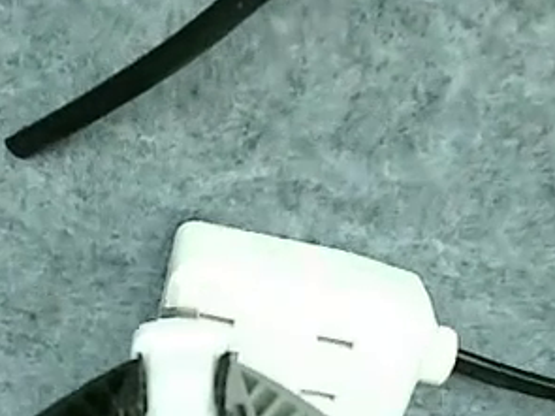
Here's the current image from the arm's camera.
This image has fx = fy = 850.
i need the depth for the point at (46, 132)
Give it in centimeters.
15.2
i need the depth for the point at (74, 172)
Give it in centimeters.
15.9
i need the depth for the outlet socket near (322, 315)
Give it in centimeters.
15.1
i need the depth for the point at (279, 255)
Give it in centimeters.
15.8
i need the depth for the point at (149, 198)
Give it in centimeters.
16.2
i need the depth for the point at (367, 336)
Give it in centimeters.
15.3
